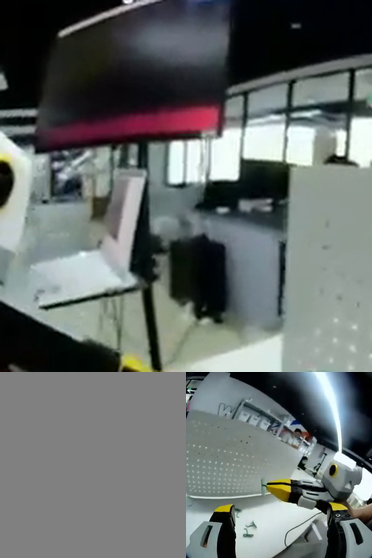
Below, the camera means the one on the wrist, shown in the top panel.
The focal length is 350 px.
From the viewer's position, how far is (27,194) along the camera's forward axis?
17.4cm

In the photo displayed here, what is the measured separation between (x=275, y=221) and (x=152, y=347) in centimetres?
175.5

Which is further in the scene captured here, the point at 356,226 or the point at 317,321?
the point at 317,321

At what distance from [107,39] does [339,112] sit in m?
3.648

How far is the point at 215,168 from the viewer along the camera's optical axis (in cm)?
570.2

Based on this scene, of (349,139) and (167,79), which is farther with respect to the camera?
(349,139)

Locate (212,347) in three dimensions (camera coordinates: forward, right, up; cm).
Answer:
(215.7, 13.2, -104.8)

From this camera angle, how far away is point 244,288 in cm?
249.3

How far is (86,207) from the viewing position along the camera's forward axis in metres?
4.464

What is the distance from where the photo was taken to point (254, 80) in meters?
5.233

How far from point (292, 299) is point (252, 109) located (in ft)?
16.867

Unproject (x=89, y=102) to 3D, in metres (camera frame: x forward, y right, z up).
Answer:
(0.828, -0.246, 0.204)

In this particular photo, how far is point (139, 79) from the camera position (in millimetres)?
749

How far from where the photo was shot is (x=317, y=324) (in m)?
0.362

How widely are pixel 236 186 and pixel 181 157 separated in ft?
9.337

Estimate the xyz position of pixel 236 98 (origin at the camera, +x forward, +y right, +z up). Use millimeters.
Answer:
(5644, 738, 1414)

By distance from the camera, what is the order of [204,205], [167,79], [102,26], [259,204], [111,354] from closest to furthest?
[111,354] → [167,79] → [102,26] → [259,204] → [204,205]

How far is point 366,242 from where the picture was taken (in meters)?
0.307

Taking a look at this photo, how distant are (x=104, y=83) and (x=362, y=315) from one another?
728 mm

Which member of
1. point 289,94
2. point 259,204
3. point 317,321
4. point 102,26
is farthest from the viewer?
point 289,94

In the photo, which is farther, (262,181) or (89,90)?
(262,181)

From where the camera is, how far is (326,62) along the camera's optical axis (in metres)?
3.962

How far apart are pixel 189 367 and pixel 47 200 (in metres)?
4.314
